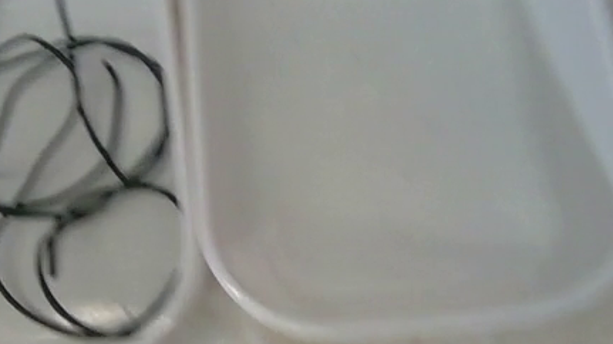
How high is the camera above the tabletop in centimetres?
27.5 cm.
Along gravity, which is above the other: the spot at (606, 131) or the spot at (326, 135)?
The spot at (606, 131).
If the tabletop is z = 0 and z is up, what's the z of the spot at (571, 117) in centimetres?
3.4 cm.
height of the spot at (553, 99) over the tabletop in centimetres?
2.3 cm.
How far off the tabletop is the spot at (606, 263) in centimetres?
6.3 cm.
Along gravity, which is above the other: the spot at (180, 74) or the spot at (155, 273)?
The spot at (180, 74).
